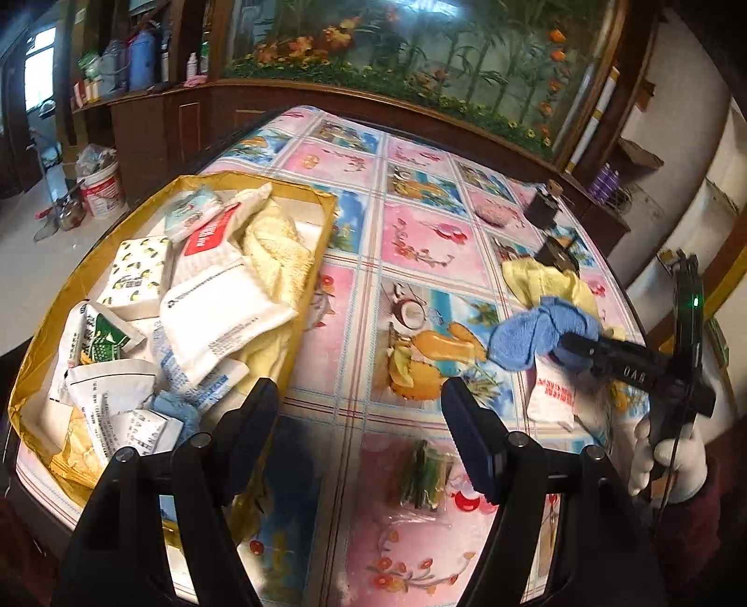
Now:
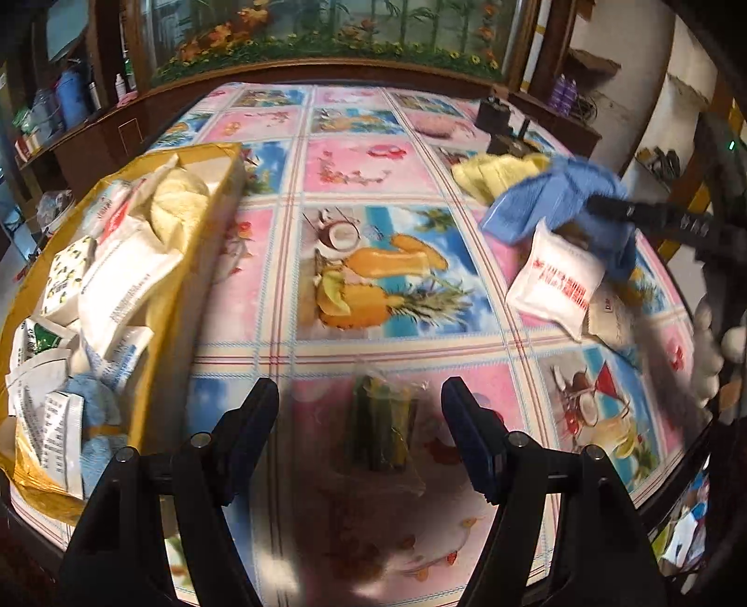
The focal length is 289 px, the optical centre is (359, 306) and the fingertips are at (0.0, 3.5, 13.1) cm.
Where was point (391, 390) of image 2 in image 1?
[436, 453]
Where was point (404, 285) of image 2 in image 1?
[454, 369]
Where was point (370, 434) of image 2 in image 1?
[418, 482]
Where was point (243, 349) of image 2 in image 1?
[325, 399]
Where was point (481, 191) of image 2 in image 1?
[523, 292]
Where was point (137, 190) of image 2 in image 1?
[233, 214]
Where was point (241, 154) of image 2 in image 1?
[336, 209]
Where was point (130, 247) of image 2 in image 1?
[233, 279]
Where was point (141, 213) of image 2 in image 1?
[235, 240]
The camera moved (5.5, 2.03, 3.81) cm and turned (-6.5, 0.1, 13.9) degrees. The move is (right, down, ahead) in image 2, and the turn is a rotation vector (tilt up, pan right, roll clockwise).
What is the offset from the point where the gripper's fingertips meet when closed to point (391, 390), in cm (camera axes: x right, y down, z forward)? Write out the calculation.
Same point in image 1: (436, 453)
Lens distortion: too large to triangulate
Depth by eye ≈ 14.2 cm
Right of the camera ≈ 1.6 cm
Down from the camera ≈ 4.3 cm
Offset = (right, down, depth) - fingertips = (1.6, 4.3, 14.2) - (0.0, 3.5, 13.1) = (1.6, 0.8, 1.1) cm
Would the fingertips close on that exact spot? maybe
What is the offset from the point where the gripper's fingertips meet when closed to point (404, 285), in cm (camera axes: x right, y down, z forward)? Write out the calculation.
Same point in image 1: (454, 369)
Lens distortion: too large to triangulate
Depth by eye ≈ 18.7 cm
Right of the camera = (x - centre x) · depth / focal length = (404 - 359) · 18.7 / 289 = 2.9 cm
Down from the camera = (y - centre y) · depth / focal length = (285 - 306) · 18.7 / 289 = -1.4 cm
Offset = (right, down, depth) - fingertips = (2.9, -1.4, 18.7) - (0.0, 3.5, 13.1) = (2.9, -4.9, 5.6) cm
Would the fingertips close on that exact spot? no
